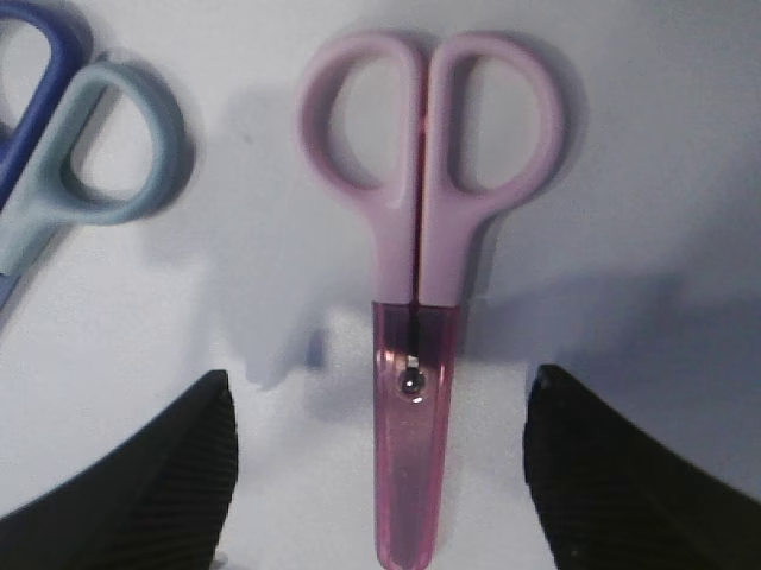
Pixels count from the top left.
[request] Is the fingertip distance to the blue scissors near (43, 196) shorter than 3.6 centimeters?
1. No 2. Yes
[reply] 1.
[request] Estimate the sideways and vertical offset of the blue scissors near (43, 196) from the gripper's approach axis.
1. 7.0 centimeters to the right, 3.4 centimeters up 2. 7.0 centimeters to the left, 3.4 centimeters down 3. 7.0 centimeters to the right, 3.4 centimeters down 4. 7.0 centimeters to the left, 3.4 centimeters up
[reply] 4.
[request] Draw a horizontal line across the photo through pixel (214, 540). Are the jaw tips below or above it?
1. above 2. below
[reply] 1.
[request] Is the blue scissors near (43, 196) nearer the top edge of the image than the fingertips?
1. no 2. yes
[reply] 2.
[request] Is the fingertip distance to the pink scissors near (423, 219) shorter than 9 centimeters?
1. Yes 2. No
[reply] 1.
